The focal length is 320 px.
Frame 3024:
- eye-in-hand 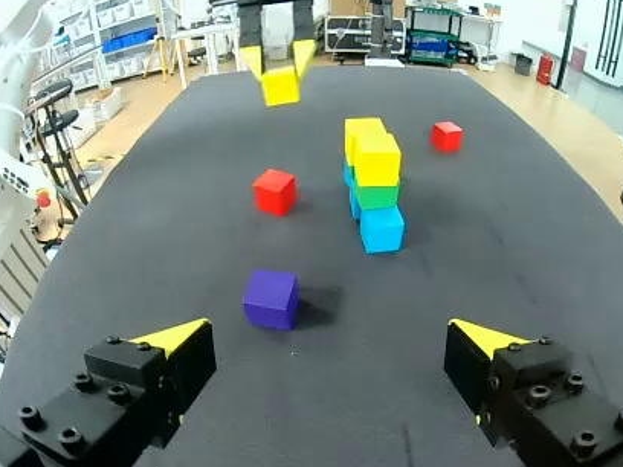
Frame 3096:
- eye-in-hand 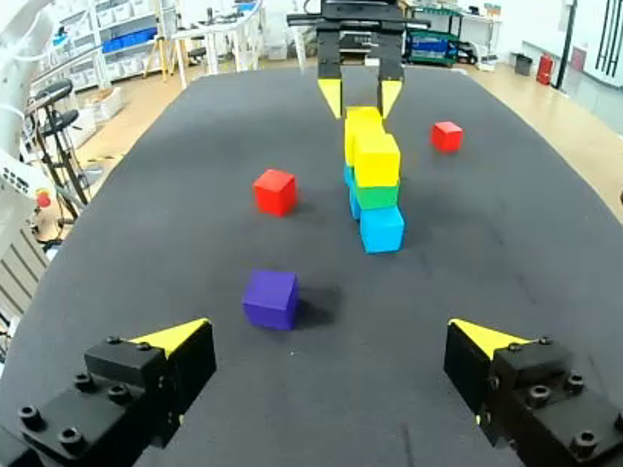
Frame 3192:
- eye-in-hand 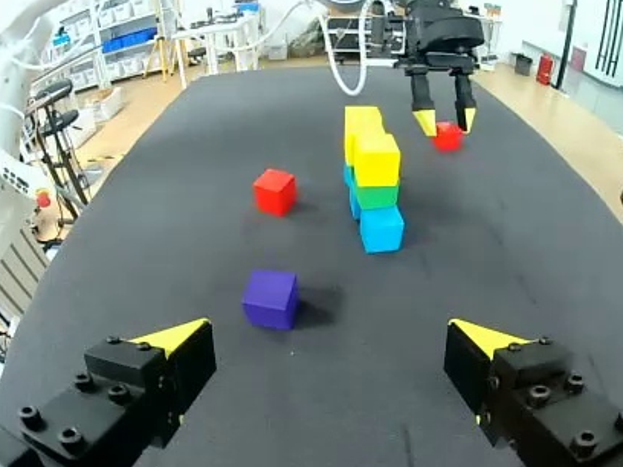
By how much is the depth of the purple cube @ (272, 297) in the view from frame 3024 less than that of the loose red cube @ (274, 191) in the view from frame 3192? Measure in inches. 3.5 in.
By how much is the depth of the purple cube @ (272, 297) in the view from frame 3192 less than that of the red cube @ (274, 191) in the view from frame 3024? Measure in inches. 3.5 in.
